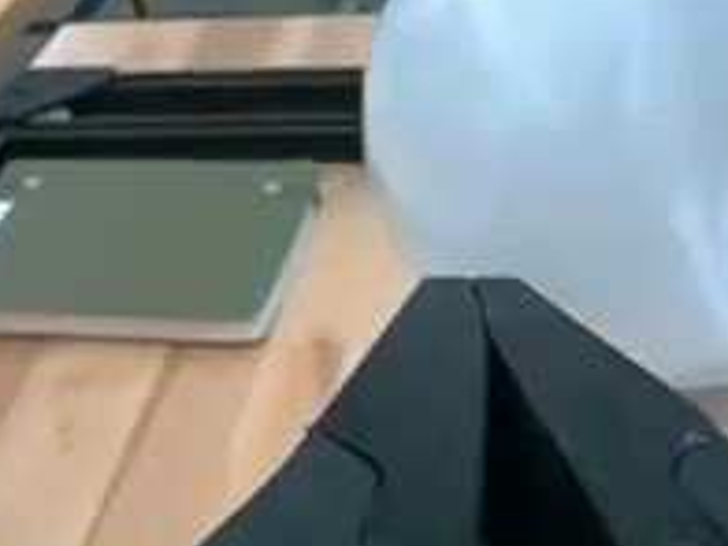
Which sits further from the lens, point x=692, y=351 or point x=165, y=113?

Point x=165, y=113.

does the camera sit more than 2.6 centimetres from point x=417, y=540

Yes.

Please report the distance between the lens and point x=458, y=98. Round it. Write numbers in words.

Twelve centimetres.

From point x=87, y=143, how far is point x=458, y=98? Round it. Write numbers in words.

Fifty-five centimetres.

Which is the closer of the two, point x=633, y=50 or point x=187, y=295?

Point x=633, y=50.

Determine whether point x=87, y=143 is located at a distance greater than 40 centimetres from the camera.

Yes.

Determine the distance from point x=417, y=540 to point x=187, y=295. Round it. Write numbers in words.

Forty-nine centimetres.

